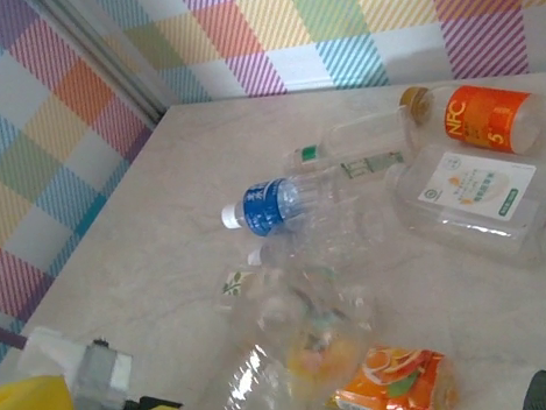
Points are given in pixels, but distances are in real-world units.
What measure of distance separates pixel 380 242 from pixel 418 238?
0.133ft

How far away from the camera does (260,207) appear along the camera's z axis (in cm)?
52.0

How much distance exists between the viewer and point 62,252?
2.739 feet

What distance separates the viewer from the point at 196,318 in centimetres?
55.2

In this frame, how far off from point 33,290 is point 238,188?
0.426 metres

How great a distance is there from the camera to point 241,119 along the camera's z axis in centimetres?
76.2

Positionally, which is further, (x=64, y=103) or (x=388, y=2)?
(x=64, y=103)

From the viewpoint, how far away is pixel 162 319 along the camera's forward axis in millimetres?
579

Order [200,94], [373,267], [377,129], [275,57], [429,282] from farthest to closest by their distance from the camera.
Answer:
[200,94]
[275,57]
[377,129]
[373,267]
[429,282]

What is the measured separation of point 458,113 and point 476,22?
12.3cm

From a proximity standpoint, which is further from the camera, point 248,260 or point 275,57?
point 275,57

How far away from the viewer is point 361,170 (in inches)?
20.68

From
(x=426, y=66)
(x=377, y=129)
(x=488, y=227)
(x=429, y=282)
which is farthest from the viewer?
(x=426, y=66)

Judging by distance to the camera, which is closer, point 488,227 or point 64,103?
point 488,227

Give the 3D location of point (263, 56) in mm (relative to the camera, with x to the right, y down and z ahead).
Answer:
(-13, -224, 701)

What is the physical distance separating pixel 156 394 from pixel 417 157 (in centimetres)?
38.7

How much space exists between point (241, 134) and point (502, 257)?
1.470 ft

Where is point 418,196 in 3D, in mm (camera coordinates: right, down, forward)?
(139, -8, 432)

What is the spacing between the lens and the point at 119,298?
0.646 metres

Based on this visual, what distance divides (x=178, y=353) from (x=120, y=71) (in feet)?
1.883

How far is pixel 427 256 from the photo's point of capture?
446mm

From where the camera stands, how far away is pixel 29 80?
777mm

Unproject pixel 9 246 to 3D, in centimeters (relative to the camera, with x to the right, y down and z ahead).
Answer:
(-43.3, 6.9, 76.4)
